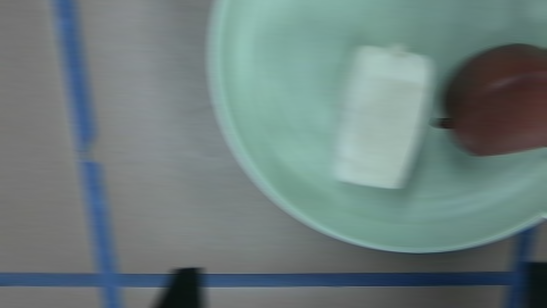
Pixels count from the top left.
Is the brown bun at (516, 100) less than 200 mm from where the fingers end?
Yep

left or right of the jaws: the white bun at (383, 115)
right

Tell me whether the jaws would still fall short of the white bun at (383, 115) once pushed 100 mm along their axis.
Nope

